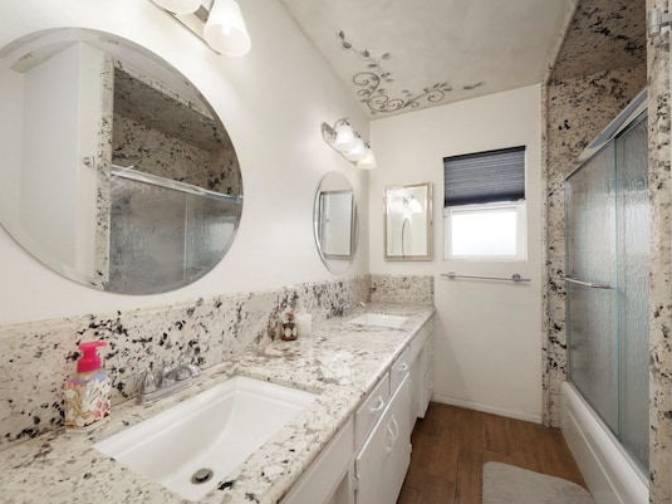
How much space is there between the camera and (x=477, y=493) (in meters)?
1.40

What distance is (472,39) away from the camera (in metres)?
1.65

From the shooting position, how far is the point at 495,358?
2.10m

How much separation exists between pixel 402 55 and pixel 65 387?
2215 millimetres

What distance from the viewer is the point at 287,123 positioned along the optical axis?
56.8 inches

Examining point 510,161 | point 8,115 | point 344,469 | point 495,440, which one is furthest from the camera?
point 510,161

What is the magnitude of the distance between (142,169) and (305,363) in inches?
32.6

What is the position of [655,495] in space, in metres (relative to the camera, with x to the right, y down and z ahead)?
(0.85, 0.65, 0.73)

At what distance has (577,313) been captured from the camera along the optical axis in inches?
69.7

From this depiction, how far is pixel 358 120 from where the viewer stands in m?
2.35

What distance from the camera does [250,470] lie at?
0.49 m

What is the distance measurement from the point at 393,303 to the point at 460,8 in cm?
199

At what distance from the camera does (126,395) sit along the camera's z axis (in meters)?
0.73

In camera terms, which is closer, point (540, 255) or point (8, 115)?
point (8, 115)

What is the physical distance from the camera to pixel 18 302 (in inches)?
22.4

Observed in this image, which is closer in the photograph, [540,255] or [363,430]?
[363,430]

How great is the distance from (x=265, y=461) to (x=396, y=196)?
225cm

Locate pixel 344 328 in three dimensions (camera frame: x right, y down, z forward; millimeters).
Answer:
(48, 438, 1538)

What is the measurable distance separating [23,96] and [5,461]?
745 mm

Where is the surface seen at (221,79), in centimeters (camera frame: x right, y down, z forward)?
(-45, -67, 107)

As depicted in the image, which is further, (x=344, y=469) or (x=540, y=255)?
(x=540, y=255)

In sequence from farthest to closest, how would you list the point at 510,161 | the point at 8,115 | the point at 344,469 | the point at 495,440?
1. the point at 510,161
2. the point at 495,440
3. the point at 344,469
4. the point at 8,115

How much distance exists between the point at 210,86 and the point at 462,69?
174 centimetres
